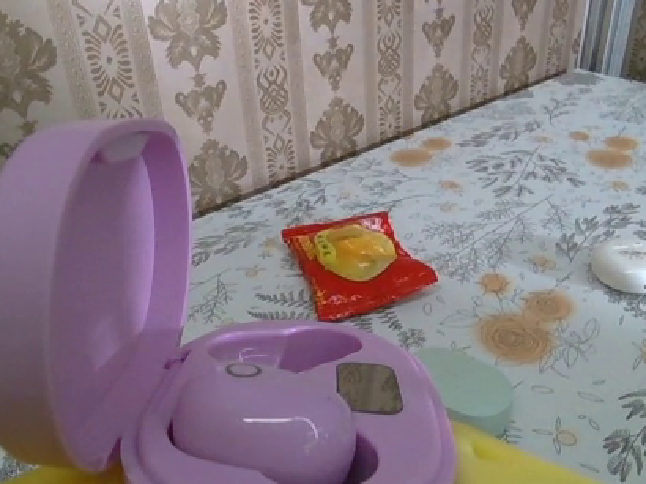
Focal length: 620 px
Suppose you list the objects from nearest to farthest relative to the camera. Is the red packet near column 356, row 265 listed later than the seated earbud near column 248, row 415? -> Yes
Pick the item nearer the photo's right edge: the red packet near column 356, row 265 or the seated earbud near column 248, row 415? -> The red packet
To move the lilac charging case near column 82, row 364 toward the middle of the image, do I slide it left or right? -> Right
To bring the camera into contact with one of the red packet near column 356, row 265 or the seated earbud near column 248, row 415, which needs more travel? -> The red packet
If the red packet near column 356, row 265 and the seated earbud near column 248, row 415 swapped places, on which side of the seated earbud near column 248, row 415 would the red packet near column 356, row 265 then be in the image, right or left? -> Left
